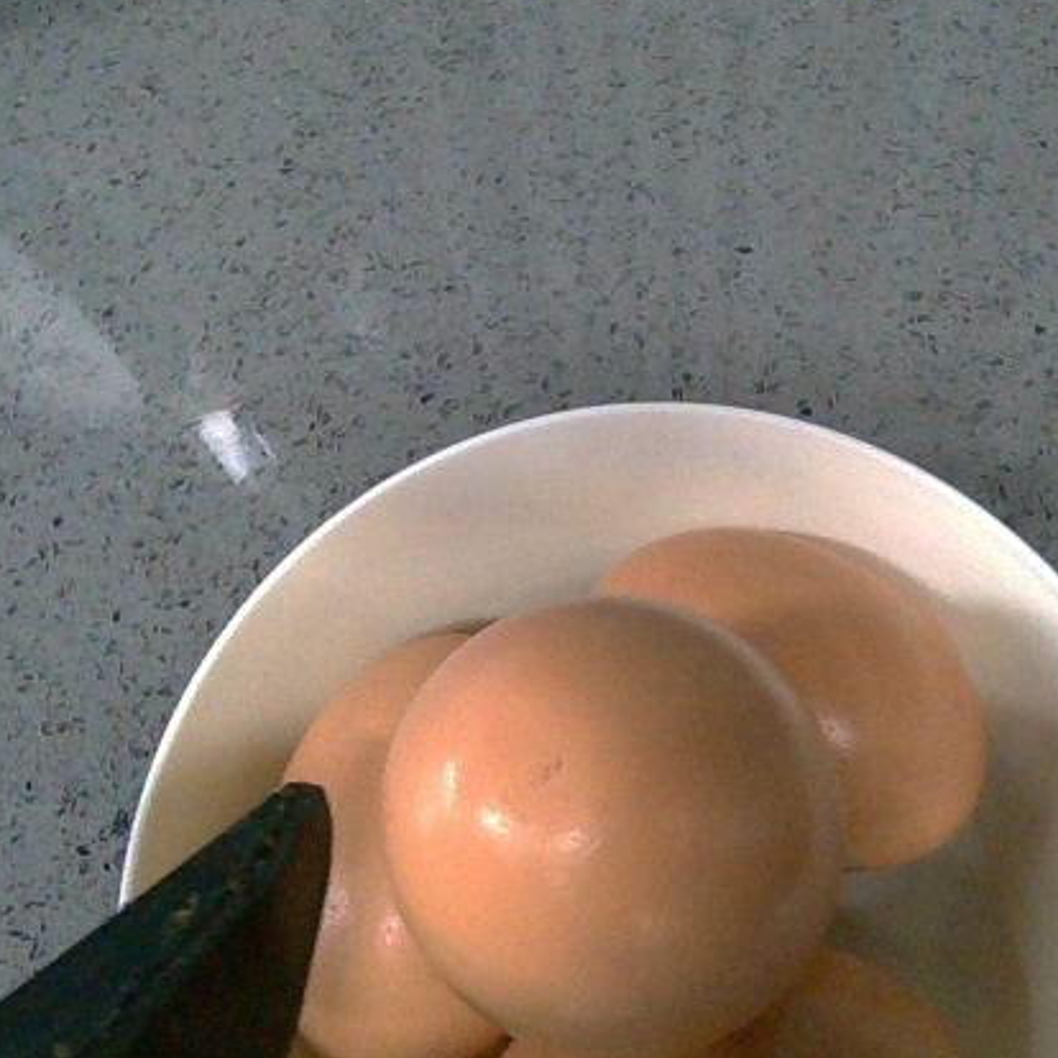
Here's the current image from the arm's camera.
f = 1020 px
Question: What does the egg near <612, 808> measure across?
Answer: 4.0 centimetres

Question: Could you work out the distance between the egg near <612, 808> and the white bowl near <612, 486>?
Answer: 6.8 centimetres

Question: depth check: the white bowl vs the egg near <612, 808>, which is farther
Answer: the white bowl

